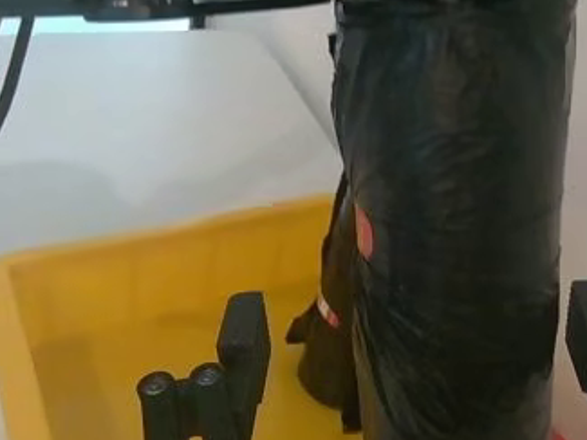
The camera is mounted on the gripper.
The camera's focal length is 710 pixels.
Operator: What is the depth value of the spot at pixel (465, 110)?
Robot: approximately 12.0 cm
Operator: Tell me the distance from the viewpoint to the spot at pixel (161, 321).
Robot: approximately 45.0 cm
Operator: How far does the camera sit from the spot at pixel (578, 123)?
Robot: approximately 36.8 cm
